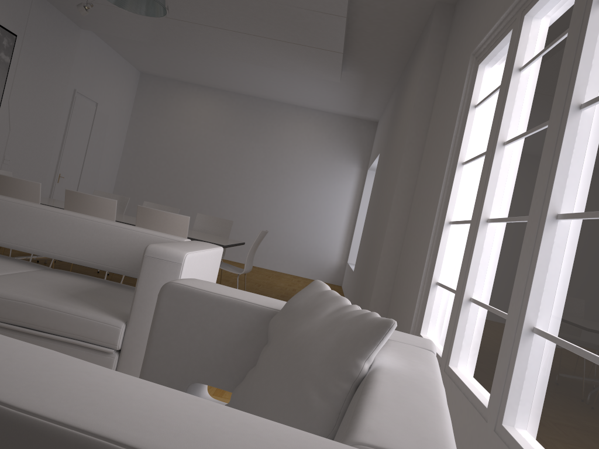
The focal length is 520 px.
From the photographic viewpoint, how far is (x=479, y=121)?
10.8 ft

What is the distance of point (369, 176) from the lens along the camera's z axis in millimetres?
10587

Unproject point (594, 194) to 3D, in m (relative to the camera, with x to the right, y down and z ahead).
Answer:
(0.93, -0.06, 1.64)

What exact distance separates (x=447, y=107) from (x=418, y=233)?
3.46ft

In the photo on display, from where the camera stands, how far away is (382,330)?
0.99 metres

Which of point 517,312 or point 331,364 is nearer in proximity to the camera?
point 331,364

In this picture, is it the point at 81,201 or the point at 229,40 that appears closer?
the point at 81,201

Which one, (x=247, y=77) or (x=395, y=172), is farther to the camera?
(x=247, y=77)

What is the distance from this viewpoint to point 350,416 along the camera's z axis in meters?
0.74

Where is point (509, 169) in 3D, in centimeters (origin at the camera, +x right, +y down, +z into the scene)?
(102, -21, 251)

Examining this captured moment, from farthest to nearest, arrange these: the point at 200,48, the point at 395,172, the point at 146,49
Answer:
the point at 146,49 > the point at 200,48 > the point at 395,172

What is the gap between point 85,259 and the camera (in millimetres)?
2800

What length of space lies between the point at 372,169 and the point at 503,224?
805 cm

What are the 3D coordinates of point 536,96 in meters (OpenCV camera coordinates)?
(1.08, -0.53, 2.37)

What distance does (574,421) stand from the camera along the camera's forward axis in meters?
1.47

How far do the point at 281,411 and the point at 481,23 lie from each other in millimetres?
3413

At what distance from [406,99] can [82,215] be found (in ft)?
13.4

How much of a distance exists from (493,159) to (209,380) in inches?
75.1

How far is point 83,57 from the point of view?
8.73 m

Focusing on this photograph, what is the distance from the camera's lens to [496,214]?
256 centimetres

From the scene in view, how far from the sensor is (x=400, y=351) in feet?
3.83

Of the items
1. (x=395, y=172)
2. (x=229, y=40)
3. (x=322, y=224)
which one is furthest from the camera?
(x=322, y=224)

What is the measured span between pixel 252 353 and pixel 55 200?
17.3 ft
